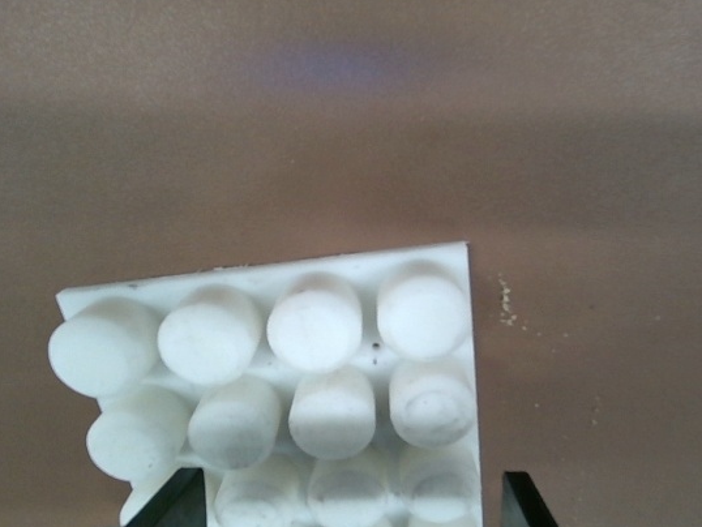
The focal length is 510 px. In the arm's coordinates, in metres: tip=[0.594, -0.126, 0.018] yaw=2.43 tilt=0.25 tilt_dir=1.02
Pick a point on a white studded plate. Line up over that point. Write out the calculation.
White studded plate: pixel (299, 414)
Spot straight below the gripper: (359, 464)
Offset right in the image ≈ -0.018 m
Offset up in the image ≈ 0.023 m
Image right, in the arm's axes = (cos(yaw), sin(yaw)) = (cos(2.43), sin(2.43)) = (-0.757, 0.653)
Image up, in the arm's axes = (-sin(yaw), cos(yaw)) = (-0.653, -0.757)
Move = offset right × image right + offset up × image up = -0.018 × (-0.757, 0.653) + 0.023 × (-0.653, -0.757) = (-0.001, -0.029) m
New position = tip + move = (0.594, -0.126) + (-0.001, -0.029) = (0.593, -0.155) m
Length of the move = √((-0.001)² + (-0.029)²) = 0.029 m
Lined up before the move (within 0.02 m)? 0.029 ≥ 0.02, so no
